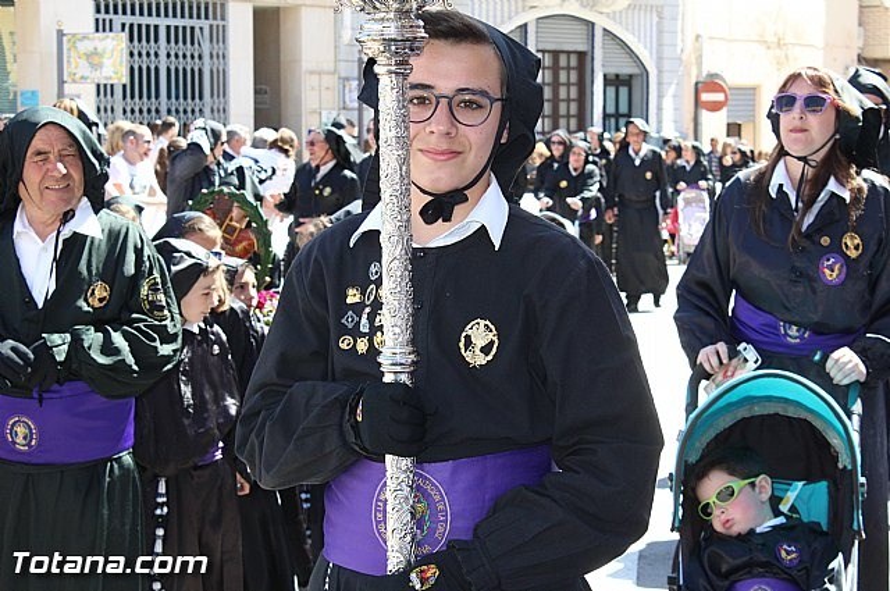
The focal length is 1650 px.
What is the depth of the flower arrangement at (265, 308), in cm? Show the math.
Endpoints: (275, 289), (265, 326)
Actual size ≈ 17.3 cm
Size in the image = √((275 - 265)² + (326 - 289)²) = 38 px
Depth = focal length · actual size / size in the image = 1650 · 17.3 / 38 = 751.2 cm
